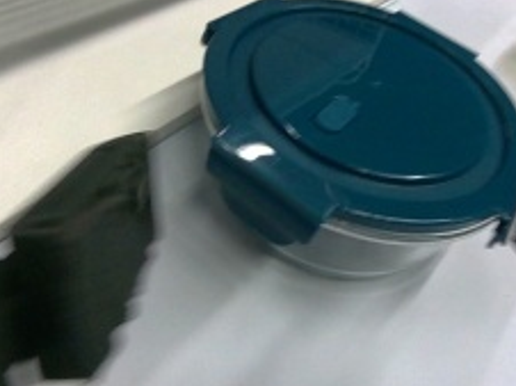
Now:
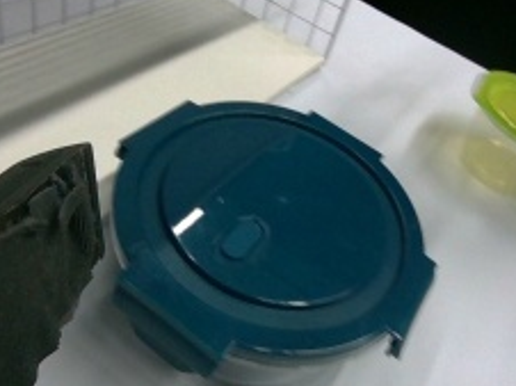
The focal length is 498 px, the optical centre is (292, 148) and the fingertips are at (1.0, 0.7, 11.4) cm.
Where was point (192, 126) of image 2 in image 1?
[280, 15]
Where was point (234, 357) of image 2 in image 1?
[332, 226]
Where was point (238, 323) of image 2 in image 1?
[336, 188]
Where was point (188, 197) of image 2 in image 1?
[278, 74]
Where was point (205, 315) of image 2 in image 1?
[302, 179]
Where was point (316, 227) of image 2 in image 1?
[411, 111]
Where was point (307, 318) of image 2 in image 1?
[406, 192]
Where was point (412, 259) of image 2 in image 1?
[515, 150]
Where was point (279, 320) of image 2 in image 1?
[378, 190]
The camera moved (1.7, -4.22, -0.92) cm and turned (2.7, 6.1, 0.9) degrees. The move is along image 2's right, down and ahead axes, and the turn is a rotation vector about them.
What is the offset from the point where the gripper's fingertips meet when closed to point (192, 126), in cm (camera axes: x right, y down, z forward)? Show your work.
In image 1: (280, 15)
Lens distortion: small
Without the rotation = (280, 15) rotated by (-2.7, -6.1, -0.9) degrees = (225, 39)
Disparity in y = 39 − 126 = -87 px
Pixels from centre = 39 − 148 = -109 px
Depth = (focal length × move down − pixels from centre × move ahead) / disparity = (498 × (-4.22) − (-109) × (-0.92)) / (-87) = (-2101.56 − 100.28) / (-87) = -2201.84 / (-87) = 25.3 cm
Right of the camera = (x − centre x) × depth / focal length = (192 − 292) × 25.3 / 498 = -5.1 cm
Down from the camera = (y − centre y) × depth / focal length = (126 − 148) × 25.3 / 498 = -1.1 cm
From the fingertips = (right, down, depth) − fingertips = (-5.1, -1.1, 25.3) − (1.0, 0.7, 11.4) = (-6.1, -1.8, 13.9) cm
Would the fingertips close on that exact spot? no
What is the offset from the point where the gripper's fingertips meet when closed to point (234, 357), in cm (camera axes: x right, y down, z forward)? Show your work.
In image 1: (332, 226)
Lens distortion: small
Without the rotation = (332, 226) rotated by (-2.7, -6.1, -0.9) degrees = (280, 250)
Disparity in y = 250 − 357 = -107 px
Pixels from centre = 250 − 148 = 102 px
Depth = (focal length × move down − pixels from centre × move ahead) / disparity = (498 × (-4.22) − 102 × (-0.92)) / (-107) = (-2101.56 − (-93.84)) / (-107) = -2007.72 / (-107) = 18.8 cm
Right of the camera = (x − centre x) × depth / focal length = (234 − 292) × 18.8 / 498 = -2.2 cm
Down from the camera = (y − centre y) × depth / focal length = (357 − 148) × 18.8 / 498 = 7.9 cm
From the fingertips = (right, down, depth) − fingertips = (-2.2, 7.9, 18.8) − (1.0, 0.7, 11.4) = (-3.2, 7.2, 7.4) cm
Would the fingertips close on that exact spot? no
